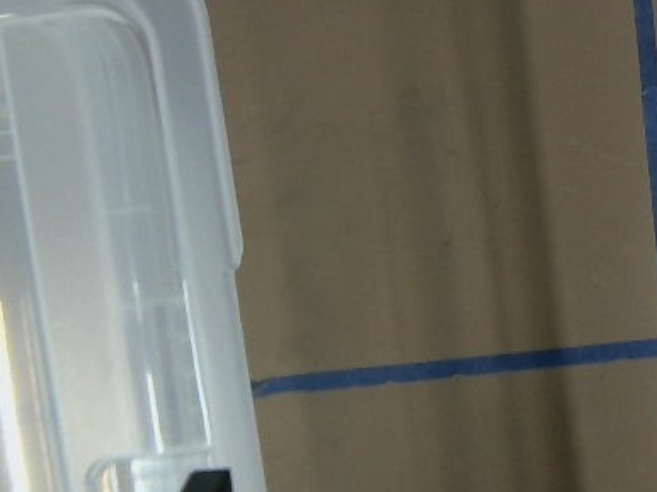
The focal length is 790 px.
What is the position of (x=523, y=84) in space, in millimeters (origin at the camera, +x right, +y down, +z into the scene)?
(100, -83, 395)

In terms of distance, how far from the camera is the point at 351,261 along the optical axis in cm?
41.3

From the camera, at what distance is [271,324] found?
0.421m

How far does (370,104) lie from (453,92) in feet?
0.142

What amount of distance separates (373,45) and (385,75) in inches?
0.66

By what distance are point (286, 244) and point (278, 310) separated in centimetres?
3.5

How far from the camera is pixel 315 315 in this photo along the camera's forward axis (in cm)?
41.8

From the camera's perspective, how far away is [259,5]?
1.318 feet

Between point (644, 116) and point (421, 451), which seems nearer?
point (644, 116)

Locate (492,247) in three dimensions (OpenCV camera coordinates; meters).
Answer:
(0.085, 0.001, 0.406)

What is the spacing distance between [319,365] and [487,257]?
0.104m

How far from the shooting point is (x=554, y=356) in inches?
16.15

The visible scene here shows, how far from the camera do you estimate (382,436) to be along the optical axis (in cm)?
42.3

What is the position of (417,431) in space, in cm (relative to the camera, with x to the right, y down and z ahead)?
(4.7, 9.8, 42.1)

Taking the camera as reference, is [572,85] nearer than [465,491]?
Yes

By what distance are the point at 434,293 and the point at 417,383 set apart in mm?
49

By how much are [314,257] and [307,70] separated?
9.7 centimetres

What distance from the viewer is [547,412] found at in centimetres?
41.4

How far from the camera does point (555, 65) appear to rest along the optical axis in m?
0.393

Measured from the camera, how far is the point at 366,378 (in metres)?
0.420
